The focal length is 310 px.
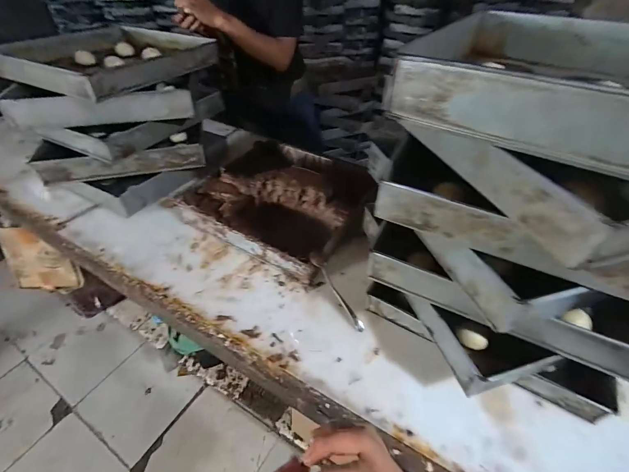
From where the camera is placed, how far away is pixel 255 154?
1.005 m

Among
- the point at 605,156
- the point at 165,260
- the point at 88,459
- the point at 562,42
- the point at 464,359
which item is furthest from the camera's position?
the point at 88,459

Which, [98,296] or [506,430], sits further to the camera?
[98,296]

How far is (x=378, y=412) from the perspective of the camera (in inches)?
19.81

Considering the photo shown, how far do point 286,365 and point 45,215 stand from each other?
0.731 metres

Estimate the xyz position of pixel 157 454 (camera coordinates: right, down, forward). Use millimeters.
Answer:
(-595, 827, 1190)

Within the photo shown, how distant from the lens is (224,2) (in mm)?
1175

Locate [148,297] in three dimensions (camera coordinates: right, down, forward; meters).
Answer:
(-0.349, 0.130, 0.661)

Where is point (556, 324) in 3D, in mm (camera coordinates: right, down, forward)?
(321, 118, 417)

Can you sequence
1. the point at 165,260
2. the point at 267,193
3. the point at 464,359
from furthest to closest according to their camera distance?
1. the point at 267,193
2. the point at 165,260
3. the point at 464,359

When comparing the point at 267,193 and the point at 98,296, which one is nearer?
the point at 267,193

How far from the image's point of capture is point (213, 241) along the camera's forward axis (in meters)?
0.763

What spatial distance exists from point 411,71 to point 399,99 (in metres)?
0.031

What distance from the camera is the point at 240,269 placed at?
715mm

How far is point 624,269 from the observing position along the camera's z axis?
31.6 cm

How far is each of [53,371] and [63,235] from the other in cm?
100.5

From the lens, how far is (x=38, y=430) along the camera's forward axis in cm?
123.9

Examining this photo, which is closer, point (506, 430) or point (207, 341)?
point (506, 430)

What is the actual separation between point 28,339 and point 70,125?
132.5 centimetres

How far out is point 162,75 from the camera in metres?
0.785

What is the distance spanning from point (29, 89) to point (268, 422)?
1098 millimetres

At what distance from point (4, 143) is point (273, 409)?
1365 mm

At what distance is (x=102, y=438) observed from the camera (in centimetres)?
122.2
